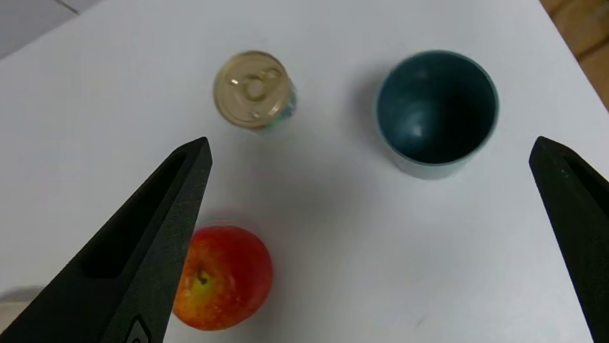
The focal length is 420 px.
the spot at pixel (157, 185) depth (inches): 4
the spot at pixel (242, 303) depth (inches): 12
the spot at pixel (297, 281) depth (inches): 14
the spot at pixel (430, 253) depth (inches): 13
the spot at pixel (388, 331) depth (inches): 13
the spot at pixel (339, 168) depth (inches): 14
the spot at pixel (388, 331)–the spot at pixel (209, 17) distance (inches): 13
